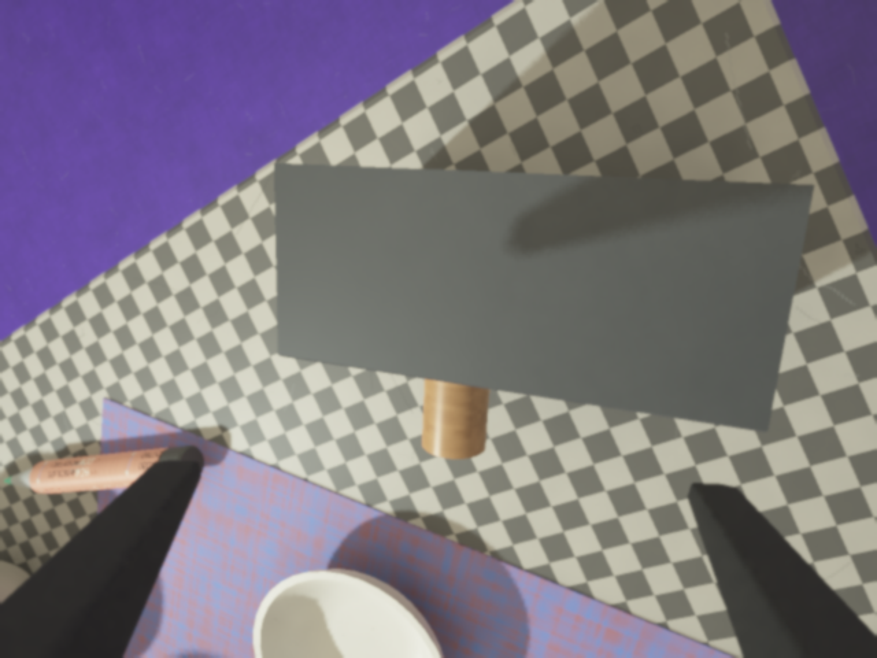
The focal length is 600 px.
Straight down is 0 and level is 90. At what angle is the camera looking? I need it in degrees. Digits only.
23
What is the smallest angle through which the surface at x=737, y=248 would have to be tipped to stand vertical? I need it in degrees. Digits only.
90
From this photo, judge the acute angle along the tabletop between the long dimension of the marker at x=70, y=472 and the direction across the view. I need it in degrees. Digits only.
13
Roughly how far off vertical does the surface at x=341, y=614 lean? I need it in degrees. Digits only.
90
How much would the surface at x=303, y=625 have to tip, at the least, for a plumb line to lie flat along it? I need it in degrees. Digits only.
50
